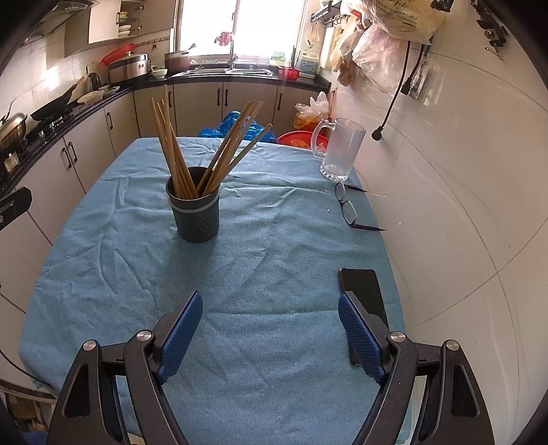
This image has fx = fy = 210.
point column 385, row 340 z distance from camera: 3 inches
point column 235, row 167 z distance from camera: 19 inches
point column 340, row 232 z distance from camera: 16 inches
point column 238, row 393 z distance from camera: 8 inches
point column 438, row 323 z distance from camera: 13 inches
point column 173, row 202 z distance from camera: 11 inches
